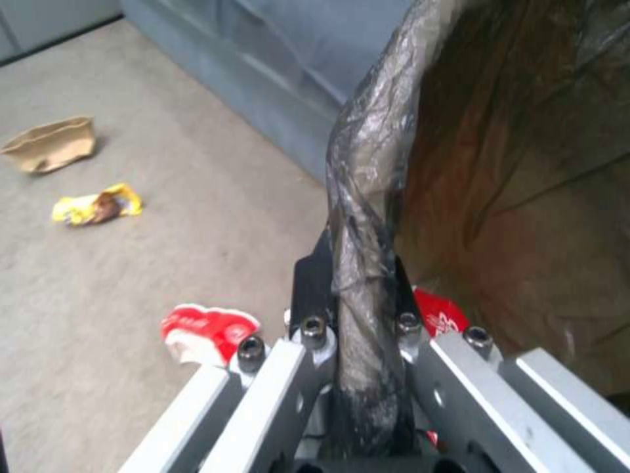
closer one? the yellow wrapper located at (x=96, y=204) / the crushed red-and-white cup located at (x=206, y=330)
It looks like the crushed red-and-white cup is nearer.
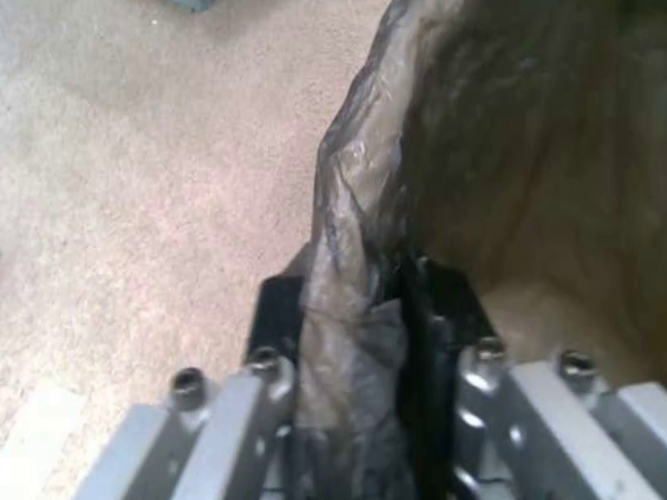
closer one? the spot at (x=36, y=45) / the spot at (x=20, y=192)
It looks like the spot at (x=20, y=192) is nearer.
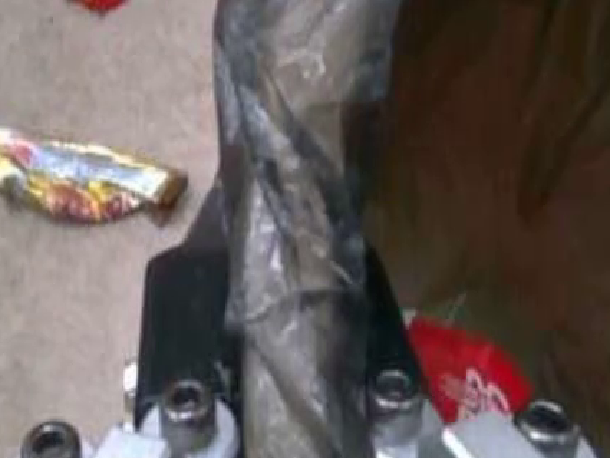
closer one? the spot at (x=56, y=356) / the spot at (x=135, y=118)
It looks like the spot at (x=56, y=356) is nearer.
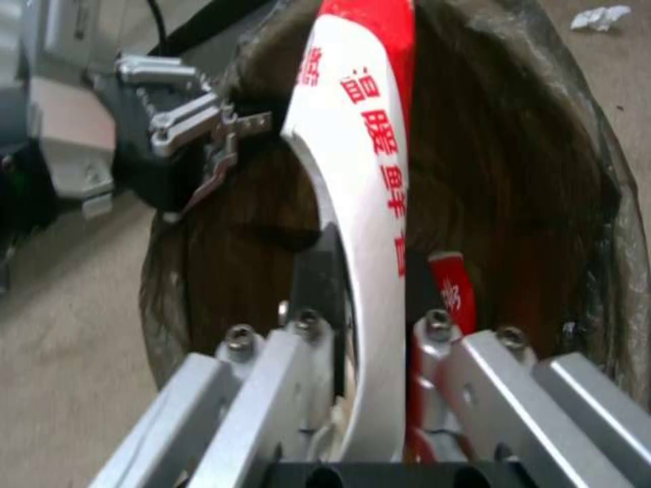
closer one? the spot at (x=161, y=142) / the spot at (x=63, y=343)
It looks like the spot at (x=161, y=142) is nearer.
